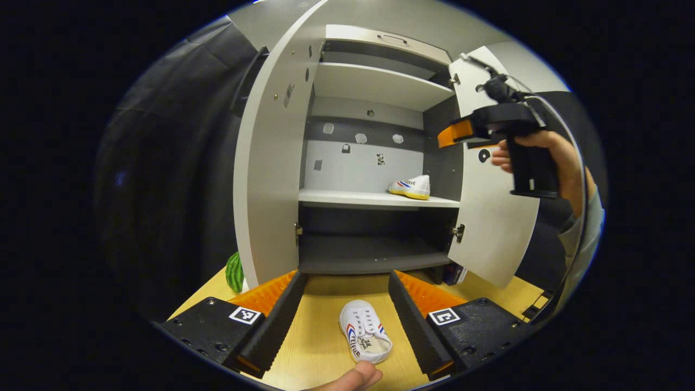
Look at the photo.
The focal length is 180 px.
Straight-line distance, the surface at [266, 169] to the open shoe cabinet at pixel [374, 87]: 561 millimetres.
Looking through the camera, the surface at [467, 140] is about 179 millimetres away.
The surface at [350, 141] is at a depth of 653 millimetres.
The open shoe cabinet at pixel [374, 87] has a depth from the camera of 499 millimetres.
From the camera's viewpoint, the closer of the surface at [436, 184] and the surface at [245, 297] is the surface at [245, 297].
The distance from the camera to the surface at [354, 127] minus the distance to the surface at [266, 169] comes out to 473 millimetres.
Measured from the camera, the surface at [323, 102] is 613 millimetres away.
